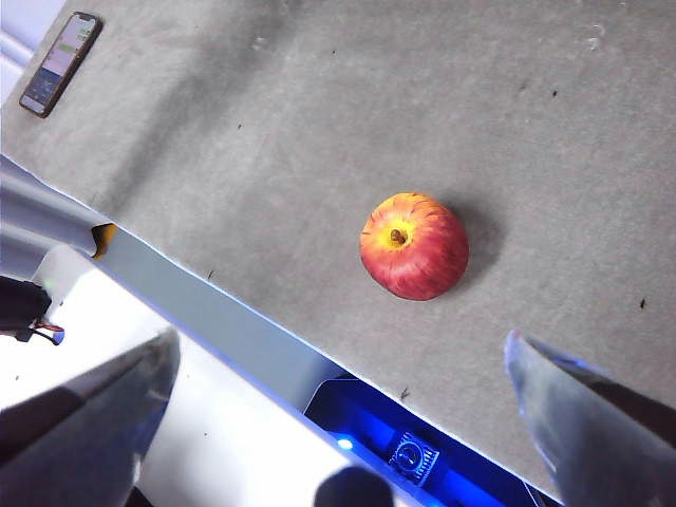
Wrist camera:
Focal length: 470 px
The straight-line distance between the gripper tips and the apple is 0.172 metres.
